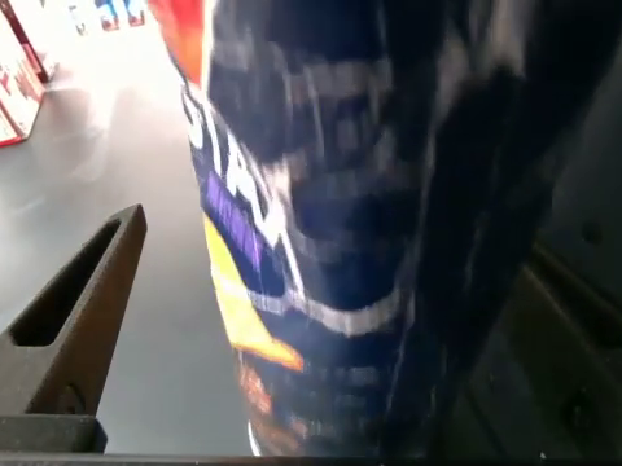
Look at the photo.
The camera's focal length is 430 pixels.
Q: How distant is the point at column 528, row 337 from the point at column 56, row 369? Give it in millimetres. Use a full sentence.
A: Measured in 3D, the distance from the point at column 56, row 369 to the point at column 528, row 337 is 96 mm.
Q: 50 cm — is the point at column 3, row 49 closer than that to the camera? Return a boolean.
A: true
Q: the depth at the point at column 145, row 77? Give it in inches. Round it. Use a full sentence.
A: Along the camera's viewing axis, the point at column 145, row 77 is 15 in out.
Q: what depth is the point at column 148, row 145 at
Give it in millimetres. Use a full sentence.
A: The point at column 148, row 145 lies at roughly 304 mm from the camera.
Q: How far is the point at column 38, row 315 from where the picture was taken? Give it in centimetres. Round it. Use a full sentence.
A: The point at column 38, row 315 sits 8 cm from the camera.
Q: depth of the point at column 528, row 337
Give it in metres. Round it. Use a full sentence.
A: The z-distance from the camera to the point at column 528, row 337 is 0.10 m.
